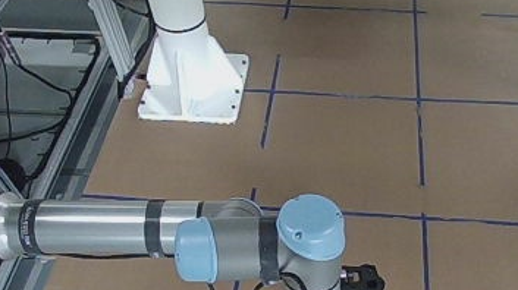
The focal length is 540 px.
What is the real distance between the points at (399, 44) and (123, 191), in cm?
90.0
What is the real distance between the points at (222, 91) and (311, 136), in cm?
28.6
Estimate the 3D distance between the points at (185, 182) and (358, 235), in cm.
43.6
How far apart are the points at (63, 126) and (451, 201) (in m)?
1.911
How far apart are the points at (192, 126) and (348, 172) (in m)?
0.427
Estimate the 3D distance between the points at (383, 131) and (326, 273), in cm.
83.5
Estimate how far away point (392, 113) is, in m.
1.439
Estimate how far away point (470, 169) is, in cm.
132.5
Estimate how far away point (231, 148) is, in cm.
136.0
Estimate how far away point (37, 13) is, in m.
3.132
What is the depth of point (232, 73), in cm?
145.3
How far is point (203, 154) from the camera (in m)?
1.347
